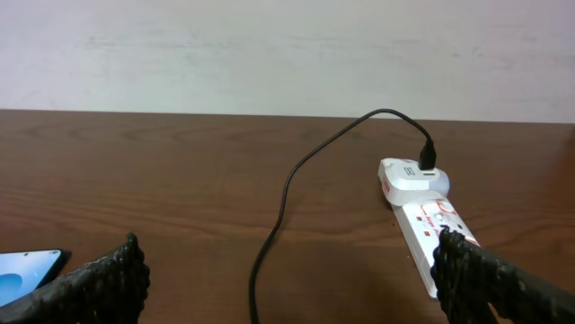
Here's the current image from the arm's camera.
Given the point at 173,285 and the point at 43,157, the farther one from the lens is the point at 43,157.
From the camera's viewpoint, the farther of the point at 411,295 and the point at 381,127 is the point at 381,127.
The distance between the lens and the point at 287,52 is 0.56 m.
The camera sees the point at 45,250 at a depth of 0.32 m.
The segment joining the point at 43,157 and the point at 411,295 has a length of 0.60 m.
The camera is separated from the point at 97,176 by 0.44 m.
